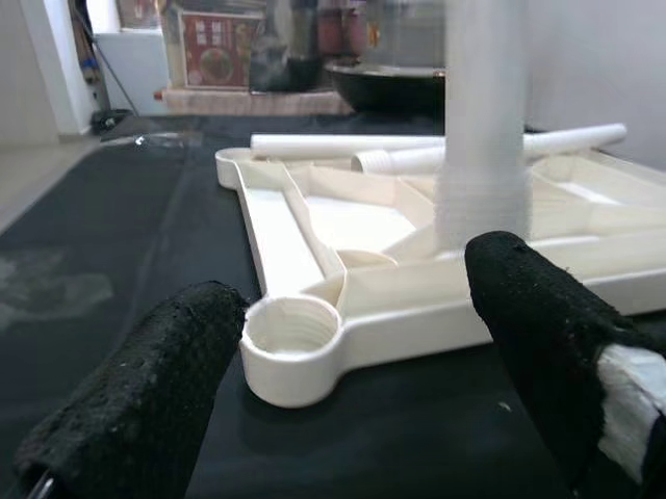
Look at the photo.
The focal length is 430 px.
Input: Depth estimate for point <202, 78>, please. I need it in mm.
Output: 1184 mm
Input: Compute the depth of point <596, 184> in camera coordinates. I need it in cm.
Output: 52.9 cm
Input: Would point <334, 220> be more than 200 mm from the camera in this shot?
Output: yes
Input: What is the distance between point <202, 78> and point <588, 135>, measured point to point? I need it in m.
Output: 1.009 m
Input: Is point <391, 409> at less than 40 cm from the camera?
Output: yes
